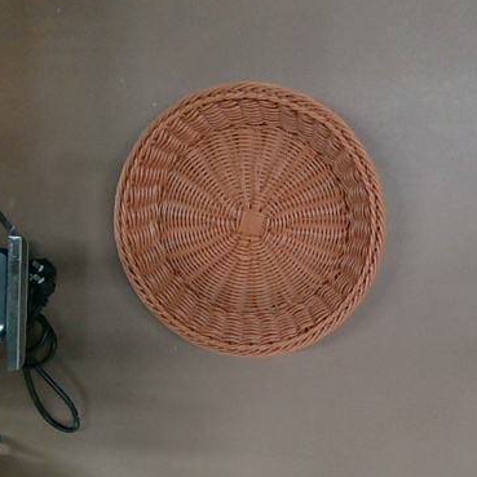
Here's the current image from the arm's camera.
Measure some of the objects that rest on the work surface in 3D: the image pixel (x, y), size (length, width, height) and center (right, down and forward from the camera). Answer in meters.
- round wicker basket: [250, 217], [0.285, 0.283, 0.061], [0.014, -0.014, 0.574] m

